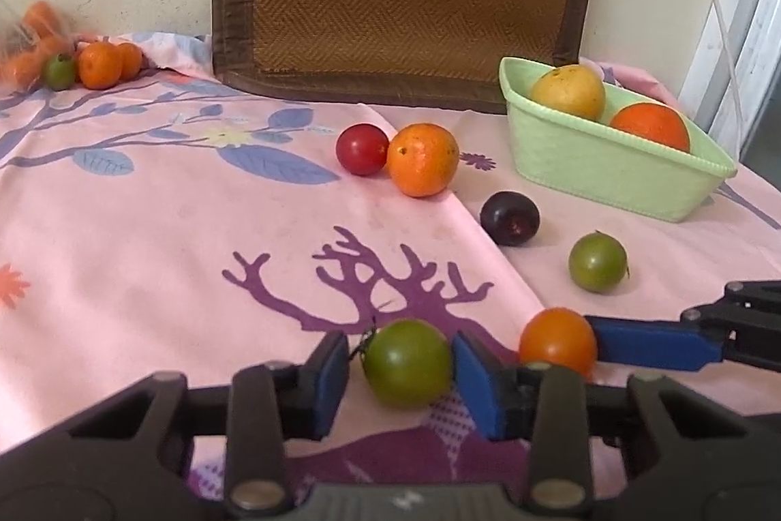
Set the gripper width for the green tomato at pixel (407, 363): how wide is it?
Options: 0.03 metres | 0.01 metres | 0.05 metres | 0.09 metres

0.03 metres

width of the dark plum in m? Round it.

0.03 metres

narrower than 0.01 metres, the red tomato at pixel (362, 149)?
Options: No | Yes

No

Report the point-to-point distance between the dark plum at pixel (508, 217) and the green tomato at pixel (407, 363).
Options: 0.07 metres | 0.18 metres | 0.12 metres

0.12 metres

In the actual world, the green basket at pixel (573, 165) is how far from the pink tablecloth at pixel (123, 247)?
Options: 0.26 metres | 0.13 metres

0.26 metres

